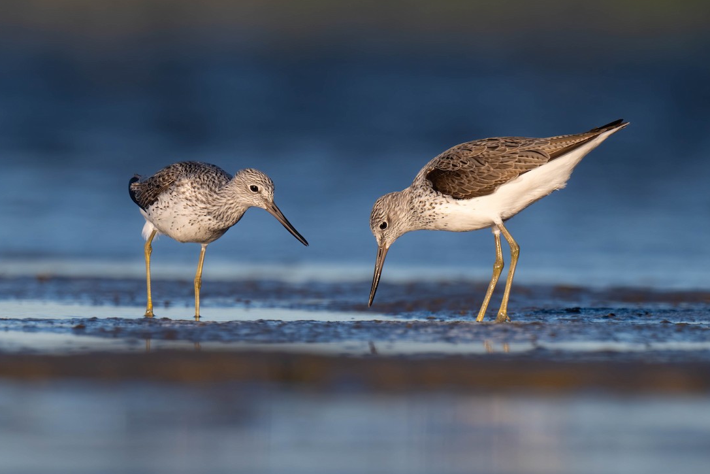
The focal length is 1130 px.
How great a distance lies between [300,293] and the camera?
1192cm

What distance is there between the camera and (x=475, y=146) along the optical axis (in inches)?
434

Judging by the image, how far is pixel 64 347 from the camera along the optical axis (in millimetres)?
7943

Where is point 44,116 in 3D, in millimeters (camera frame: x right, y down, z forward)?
(-6494, -2516, 23638)

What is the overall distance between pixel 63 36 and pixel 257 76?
20.7ft

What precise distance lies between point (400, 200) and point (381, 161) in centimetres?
913

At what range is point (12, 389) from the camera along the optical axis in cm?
684

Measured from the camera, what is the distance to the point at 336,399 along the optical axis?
22.2 feet

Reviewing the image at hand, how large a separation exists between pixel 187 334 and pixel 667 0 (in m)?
31.3

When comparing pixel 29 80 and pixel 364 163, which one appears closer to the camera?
pixel 364 163

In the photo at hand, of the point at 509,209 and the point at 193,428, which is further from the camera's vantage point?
the point at 509,209

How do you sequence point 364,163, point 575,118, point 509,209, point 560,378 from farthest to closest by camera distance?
point 575,118
point 364,163
point 509,209
point 560,378

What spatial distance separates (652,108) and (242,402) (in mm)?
19929

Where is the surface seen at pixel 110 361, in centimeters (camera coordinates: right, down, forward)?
(-163, 83, 751)

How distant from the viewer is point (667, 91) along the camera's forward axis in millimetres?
26297

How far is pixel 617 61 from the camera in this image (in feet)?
98.3

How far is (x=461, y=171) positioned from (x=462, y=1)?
2647cm

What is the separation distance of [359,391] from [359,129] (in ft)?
54.2

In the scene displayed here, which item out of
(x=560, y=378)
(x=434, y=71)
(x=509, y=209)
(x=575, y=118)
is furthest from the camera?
(x=434, y=71)

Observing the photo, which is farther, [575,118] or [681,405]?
[575,118]

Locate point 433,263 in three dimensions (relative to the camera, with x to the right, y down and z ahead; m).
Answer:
(0.97, 0.33, 13.94)

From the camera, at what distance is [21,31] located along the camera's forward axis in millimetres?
30609

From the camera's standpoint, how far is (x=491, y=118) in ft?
79.9
